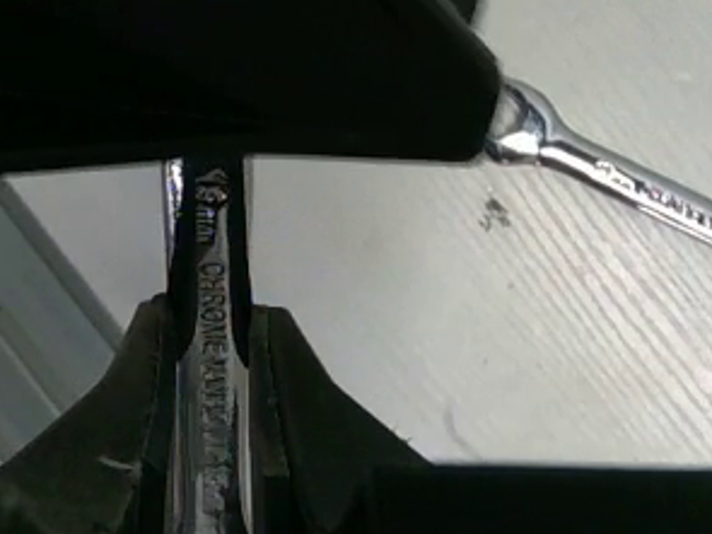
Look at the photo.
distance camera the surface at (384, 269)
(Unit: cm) 29.7 centimeters
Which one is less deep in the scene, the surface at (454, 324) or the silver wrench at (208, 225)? The silver wrench at (208, 225)
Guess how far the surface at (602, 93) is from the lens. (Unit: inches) 11.4 inches
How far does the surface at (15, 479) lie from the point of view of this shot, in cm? 8.1 centimeters
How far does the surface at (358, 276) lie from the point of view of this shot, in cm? 29.8 centimeters
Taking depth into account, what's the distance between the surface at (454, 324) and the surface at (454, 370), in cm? 1.4 centimeters
